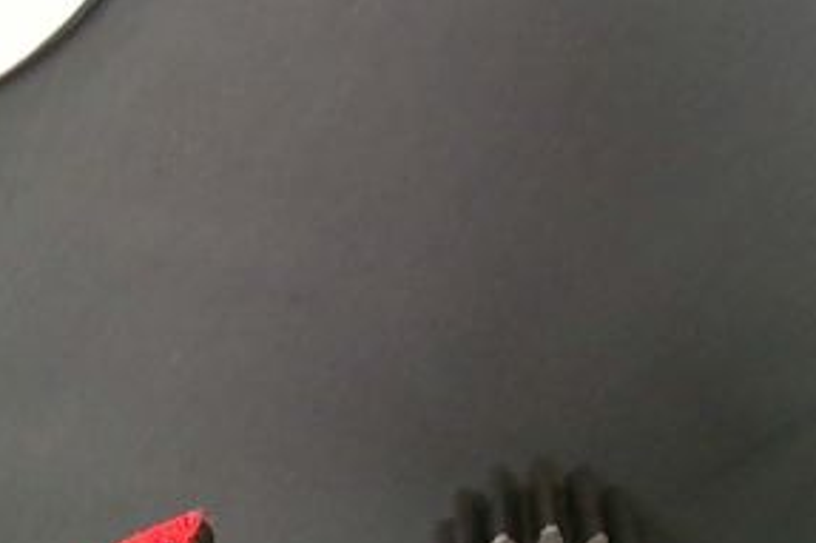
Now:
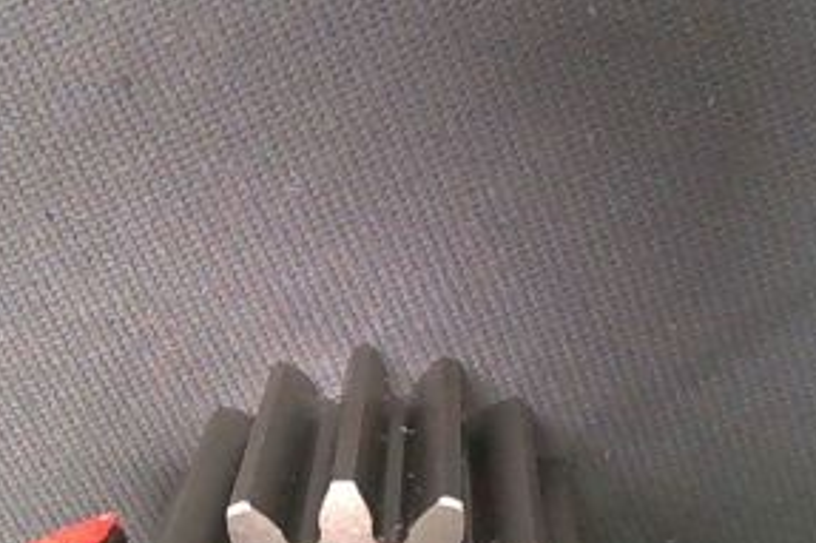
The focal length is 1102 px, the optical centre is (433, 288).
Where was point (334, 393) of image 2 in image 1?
[523, 478]
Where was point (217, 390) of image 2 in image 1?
[457, 479]
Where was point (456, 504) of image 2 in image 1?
[603, 538]
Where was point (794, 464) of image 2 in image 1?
[766, 524]
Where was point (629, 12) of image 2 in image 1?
[682, 297]
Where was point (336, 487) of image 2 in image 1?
[547, 529]
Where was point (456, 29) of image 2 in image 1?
[596, 303]
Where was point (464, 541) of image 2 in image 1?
out of view
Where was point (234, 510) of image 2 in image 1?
[497, 539]
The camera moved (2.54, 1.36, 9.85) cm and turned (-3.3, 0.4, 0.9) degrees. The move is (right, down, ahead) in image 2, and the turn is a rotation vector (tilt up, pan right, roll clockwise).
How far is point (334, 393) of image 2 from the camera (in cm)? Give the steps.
In image 1: (523, 478)
Lens distortion: small
With the camera's turn undone = (523, 478) rotated by (3.3, -0.4, -0.9) degrees = (517, 412)
Disparity in x = 517 - 334 = 183 px
Pixels from centre = 517 - 433 = 84 px
Depth = (focal length * move right - pixels from centre * move ahead) / disparity = (1102 * 2.54 - 84 * 9.85) / 183 = (2799.08 - 827.4) / 183 = 1971.68 / 183 = 10.8 cm
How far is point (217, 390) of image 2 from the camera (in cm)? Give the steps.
In image 1: (457, 479)
Lens distortion: small
With the camera's turn undone = (457, 479) rotated by (3.3, -0.4, -0.9) degrees = (452, 414)
Disparity in x = 452 - 217 = 235 px
Pixels from centre = 452 - 433 = 19 px
Depth = (focal length * move right - pixels from centre * move ahead) / disparity = (1102 * 2.54 - 19 * 9.85) / 235 = (2799.08 - 187.15) / 235 = 2611.93 / 235 = 11.1 cm
